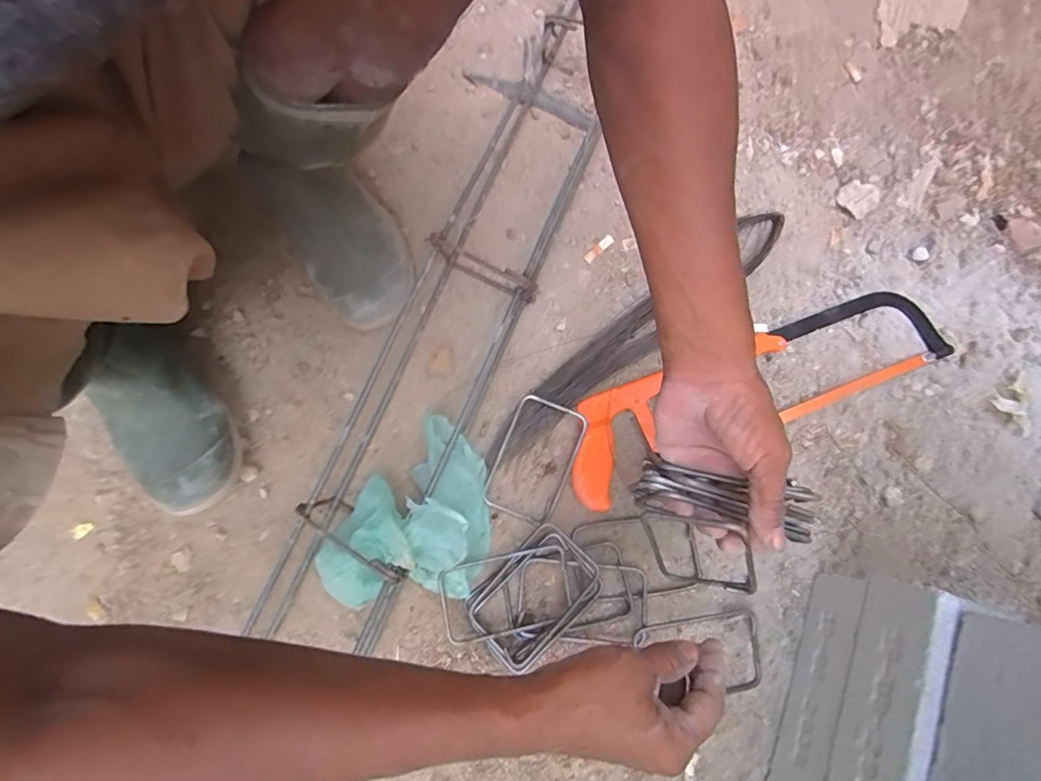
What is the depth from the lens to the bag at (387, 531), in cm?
46.0
